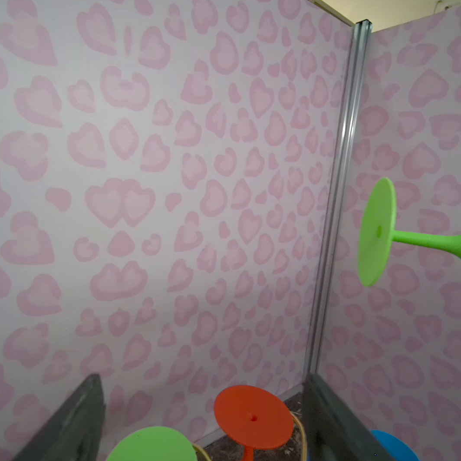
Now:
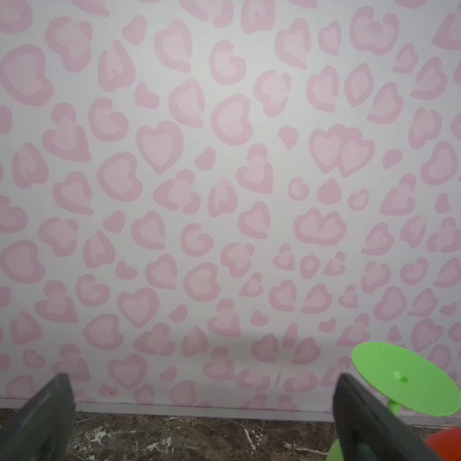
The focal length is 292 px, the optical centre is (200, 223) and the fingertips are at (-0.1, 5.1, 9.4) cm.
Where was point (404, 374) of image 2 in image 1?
out of view
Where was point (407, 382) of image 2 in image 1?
out of view
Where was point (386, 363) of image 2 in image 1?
[142, 459]
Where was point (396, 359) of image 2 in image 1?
[151, 450]
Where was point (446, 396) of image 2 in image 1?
out of view
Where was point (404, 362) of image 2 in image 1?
[157, 451]
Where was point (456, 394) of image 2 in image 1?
out of view
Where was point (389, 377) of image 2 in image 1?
out of view
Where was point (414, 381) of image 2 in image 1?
out of view
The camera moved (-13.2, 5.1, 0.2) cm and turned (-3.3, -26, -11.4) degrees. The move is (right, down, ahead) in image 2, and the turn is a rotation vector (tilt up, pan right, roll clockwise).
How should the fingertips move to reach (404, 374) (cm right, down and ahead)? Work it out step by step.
Same point in image 1: out of view, so can't triangulate
Depth ≈ 24.7 cm
Right of the camera ≈ 17.4 cm
Down from the camera ≈ 12.0 cm
Offset = (right, down, depth) - fingertips = (17.4, 12.0, 24.7) - (-0.1, 5.1, 9.4) = (17.5, 6.9, 15.3) cm
Between the fingers? no
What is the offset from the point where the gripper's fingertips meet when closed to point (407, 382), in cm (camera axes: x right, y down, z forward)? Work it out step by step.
Same point in image 1: out of view, so can't triangulate
Depth ≈ 23.9 cm
Right of the camera ≈ 17.1 cm
Down from the camera ≈ 12.2 cm
Offset = (right, down, depth) - fingertips = (17.1, 12.2, 23.9) - (-0.1, 5.1, 9.4) = (17.2, 7.1, 14.5) cm
Between the fingers? no
